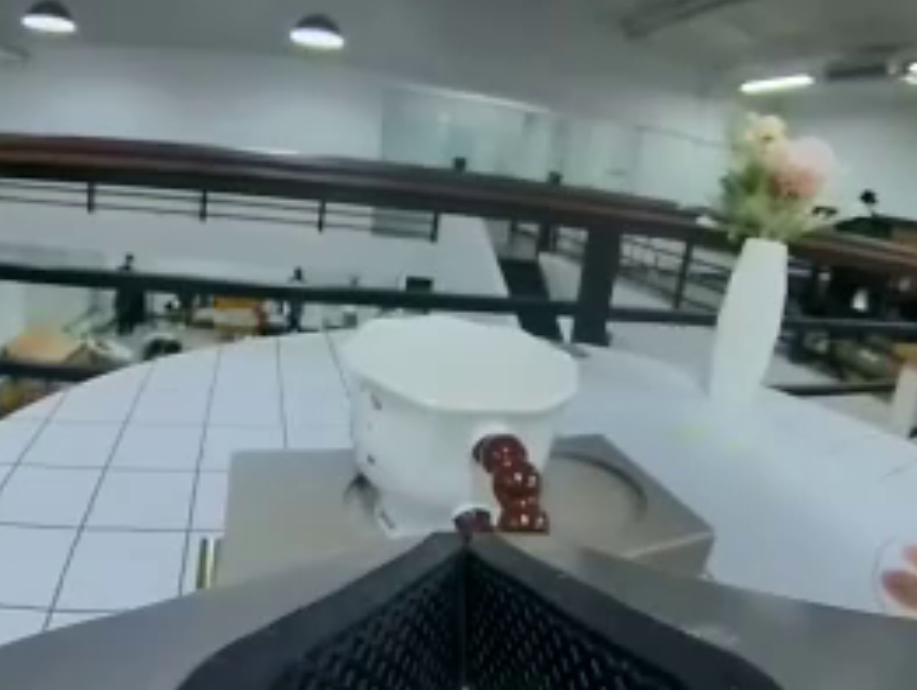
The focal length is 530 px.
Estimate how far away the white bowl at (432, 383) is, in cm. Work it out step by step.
True size ≈ 8.0 cm
Edges: (355, 431), (560, 408)
Size in pixels = √((560 - 355)² + (431 - 408)²) = 206 px
Depth = focal length · true size / size in pixels = 530 · 8.0 / 206 = 20.6 cm
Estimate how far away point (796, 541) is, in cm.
34.1
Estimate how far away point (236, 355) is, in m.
0.56
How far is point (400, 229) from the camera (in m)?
5.52
